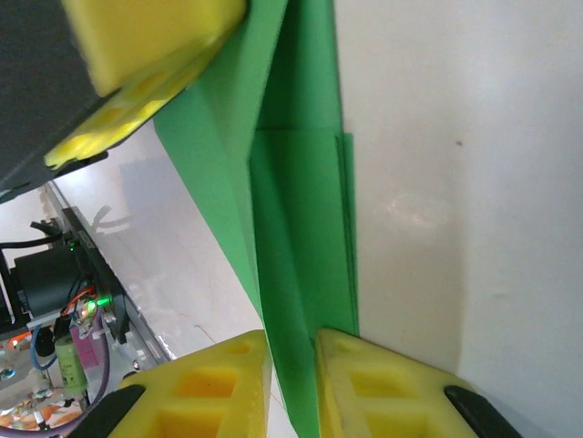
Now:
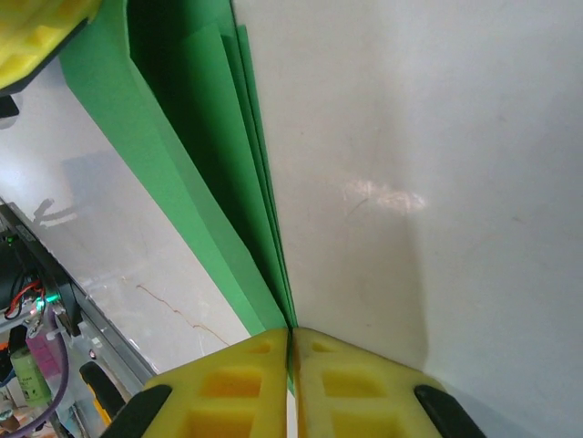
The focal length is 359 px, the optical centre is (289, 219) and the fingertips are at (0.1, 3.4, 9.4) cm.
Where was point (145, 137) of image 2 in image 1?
[219, 191]
